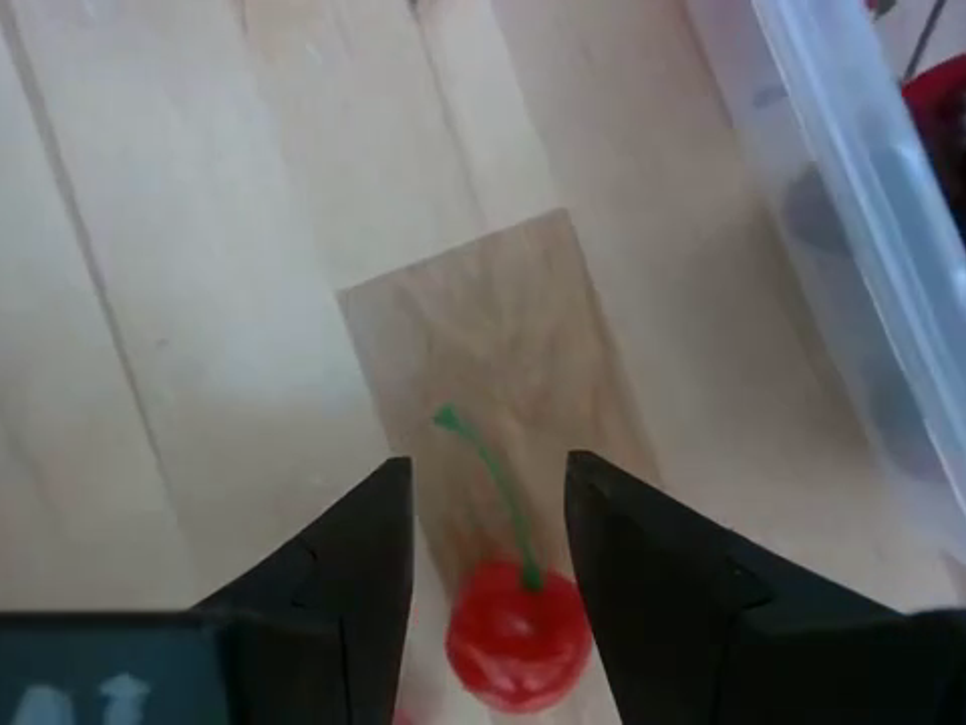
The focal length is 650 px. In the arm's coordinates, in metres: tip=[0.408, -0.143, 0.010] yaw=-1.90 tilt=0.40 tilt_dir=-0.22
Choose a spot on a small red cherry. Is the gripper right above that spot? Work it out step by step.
Small red cherry: at (518, 631)
Going straight down, the gripper lands at: (483, 474)
Error right in the image ≈ 0.006 m
Error up in the image ≈ -0.026 m
Image right, in the arm's axes = (cos(yaw), sin(yaw)) = (cos(-1.90), sin(-1.90)) = (-0.323, -0.946)
Image up, in the arm's axes = (-sin(yaw), cos(yaw)) = (0.946, -0.323)
Move = error right × image right + error up × image up = 0.006 × (-0.323, -0.946) + (-0.026) × (0.946, -0.323) = (-0.027, 0.003) m
Target = tip + move = (0.408, -0.143) + (-0.027, 0.003) = (0.381, -0.140) m
Distance to move = √((-0.027)² + 0.003²) = 0.027 m
Lined up (within 0.02 m)? 0.027 ≥ 0.02, so no
